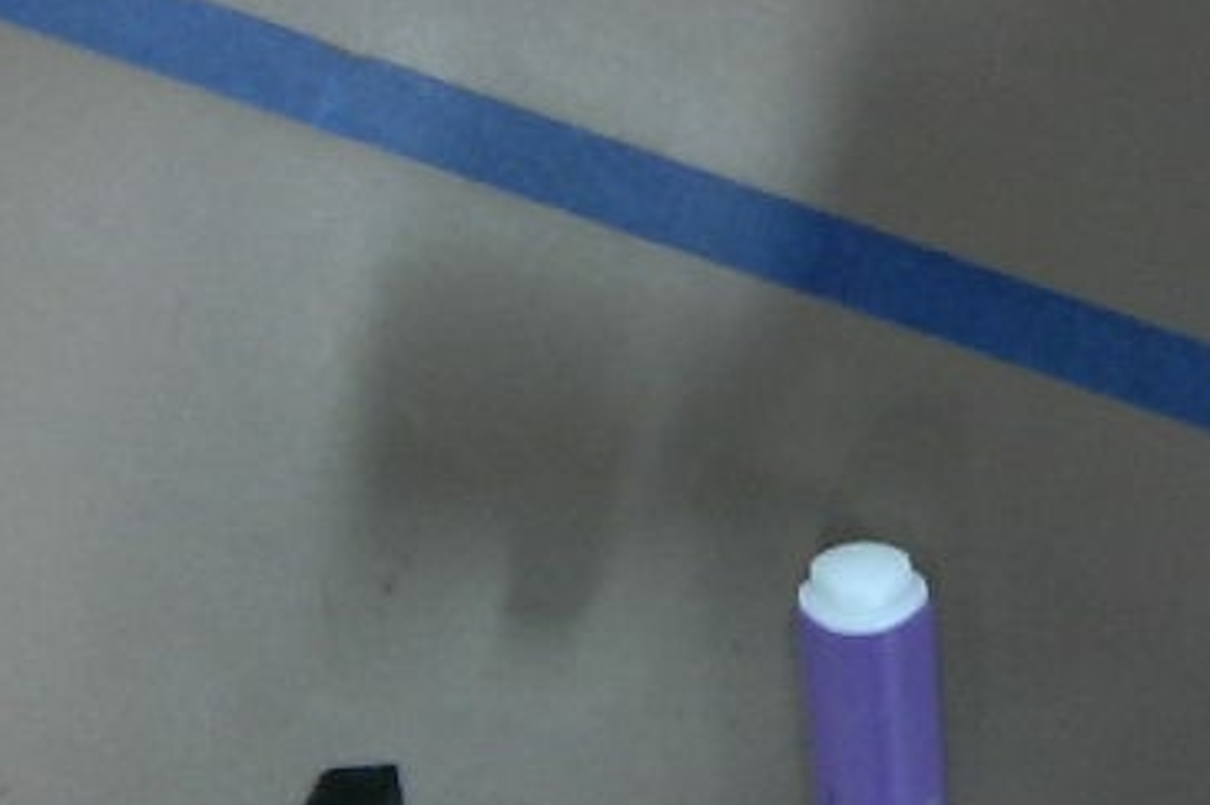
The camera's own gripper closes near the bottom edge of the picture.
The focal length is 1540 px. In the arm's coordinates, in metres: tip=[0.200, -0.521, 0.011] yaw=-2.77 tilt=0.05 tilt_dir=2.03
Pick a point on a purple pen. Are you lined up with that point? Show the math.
Purple pen: at (873, 680)
Spot straight below the gripper: (852, 710)
Gap right in the image ≈ 0.003 m
Gap up in the image ≈ 0.004 m
Image right, in the arm's axes = (cos(yaw), sin(yaw)) = (cos(-2.77), sin(-2.77)) = (-0.932, -0.363)
Image up, in the arm's axes = (-sin(yaw), cos(yaw)) = (0.363, -0.932)
Move = gap right × image right + gap up × image up = 0.003 × (-0.932, -0.363) + 0.004 × (0.363, -0.932) = (-0.001, -0.005) m
Target = tip + move = (0.200, -0.521) + (-0.001, -0.005) = (0.199, -0.526) m
Length of the move = √((-0.001)² + (-0.005)²) = 0.005 m
Lined up (within 0.02 m)? 0.005 < 0.02, so yes
